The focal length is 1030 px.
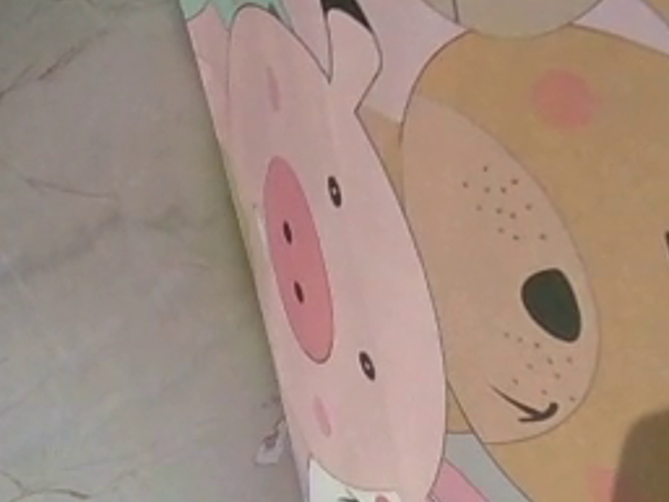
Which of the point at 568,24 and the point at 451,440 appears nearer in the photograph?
the point at 568,24

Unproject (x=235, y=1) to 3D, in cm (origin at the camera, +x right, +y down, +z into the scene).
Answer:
(-1.4, -3.4, 13.9)

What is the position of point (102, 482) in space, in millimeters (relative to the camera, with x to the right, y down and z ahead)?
(-39, 39, 170)

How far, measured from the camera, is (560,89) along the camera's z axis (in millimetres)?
93

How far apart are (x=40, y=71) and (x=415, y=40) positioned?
0.228 ft

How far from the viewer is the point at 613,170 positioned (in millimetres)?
91

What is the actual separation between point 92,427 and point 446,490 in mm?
63

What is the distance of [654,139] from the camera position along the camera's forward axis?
86 mm

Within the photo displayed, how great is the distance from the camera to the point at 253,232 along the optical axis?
16.3cm

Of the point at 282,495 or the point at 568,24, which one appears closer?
the point at 568,24

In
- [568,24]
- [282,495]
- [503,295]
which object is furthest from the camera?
[282,495]

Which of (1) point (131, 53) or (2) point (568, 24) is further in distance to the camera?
(1) point (131, 53)

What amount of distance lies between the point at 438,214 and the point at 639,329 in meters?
0.03

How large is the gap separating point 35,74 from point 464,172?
75mm

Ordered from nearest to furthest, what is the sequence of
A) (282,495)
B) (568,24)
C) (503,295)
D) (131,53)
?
(568,24)
(503,295)
(131,53)
(282,495)

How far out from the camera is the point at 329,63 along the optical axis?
12.2cm

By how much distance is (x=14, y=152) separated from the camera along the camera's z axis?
0.15 metres

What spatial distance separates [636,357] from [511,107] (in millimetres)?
25

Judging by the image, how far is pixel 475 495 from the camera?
0.419 feet

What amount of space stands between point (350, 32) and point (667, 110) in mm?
42

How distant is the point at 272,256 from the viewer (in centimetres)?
15.8

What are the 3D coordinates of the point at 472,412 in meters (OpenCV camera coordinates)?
(0.015, 0.018, 0.122)

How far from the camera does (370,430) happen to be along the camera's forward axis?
0.15 meters
